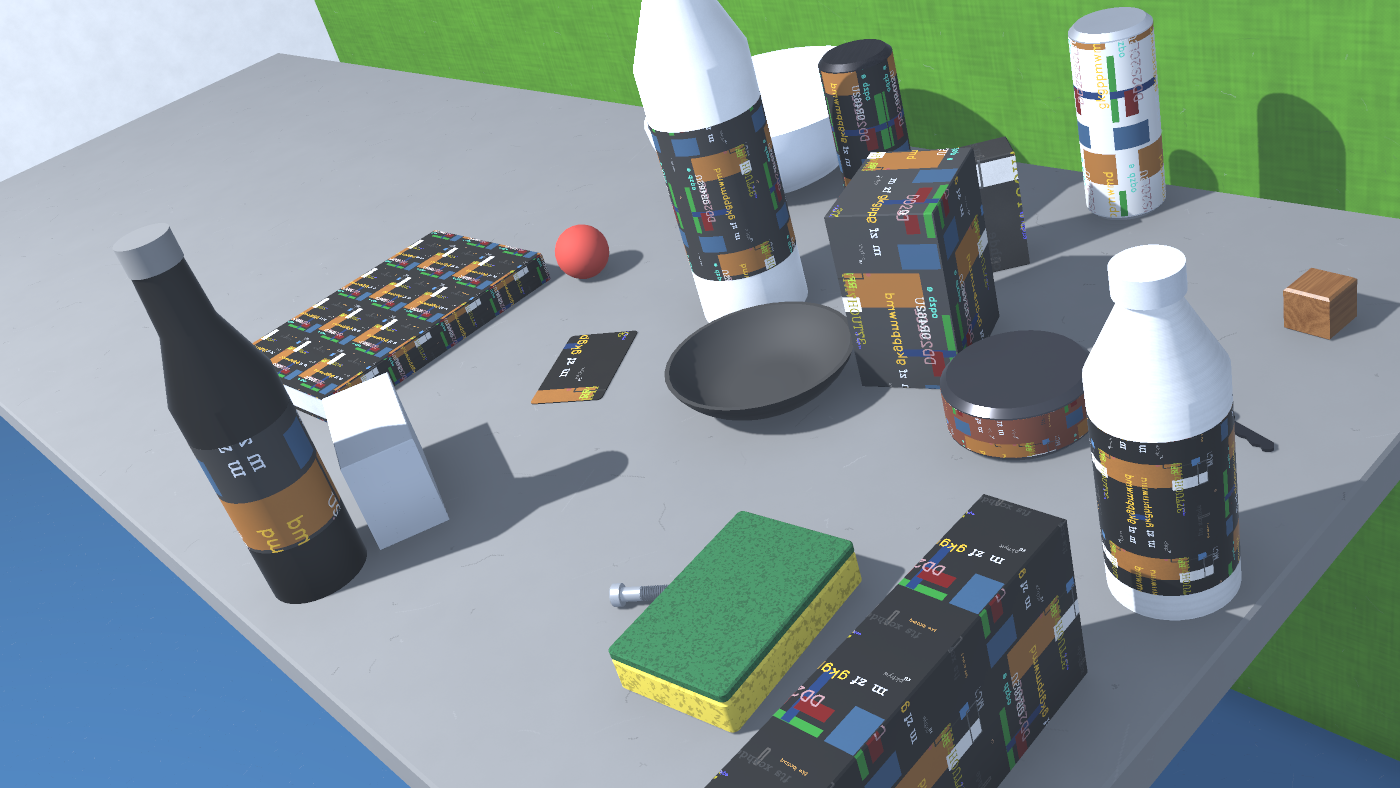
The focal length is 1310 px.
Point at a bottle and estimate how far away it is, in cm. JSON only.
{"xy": [1162, 444], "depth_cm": 54.1}
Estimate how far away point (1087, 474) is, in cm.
69.2
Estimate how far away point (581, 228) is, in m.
1.022
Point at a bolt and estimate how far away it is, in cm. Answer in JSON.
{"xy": [633, 593], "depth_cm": 69.2}
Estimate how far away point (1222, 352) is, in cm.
54.2
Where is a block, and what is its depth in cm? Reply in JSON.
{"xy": [383, 461], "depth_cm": 77.6}
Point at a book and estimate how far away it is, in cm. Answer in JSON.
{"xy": [399, 315], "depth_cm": 101.9}
